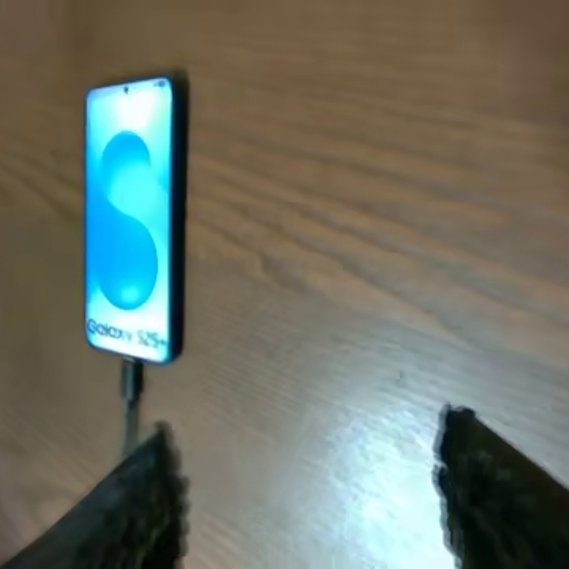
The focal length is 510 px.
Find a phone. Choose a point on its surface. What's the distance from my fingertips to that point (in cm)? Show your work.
Where the fingertips would meet: at (293, 470), depth ≈ 9.5 cm
Phone: at (135, 109), depth ≈ 28.3 cm
Forward = object depth − fingertip depth = 28.3 − 9.5 = 18.8 cm
Right of the fingertips ≈ -8.8 cm
Down from the fingertips ≈ -13.0 cm
Distance = √(forward² + right² + down²) = √(18.8² + (-8.8)² + (-13.0)²) = 24.5 cm
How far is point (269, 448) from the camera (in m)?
0.265
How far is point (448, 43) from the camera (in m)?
0.206
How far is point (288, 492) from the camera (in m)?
0.261
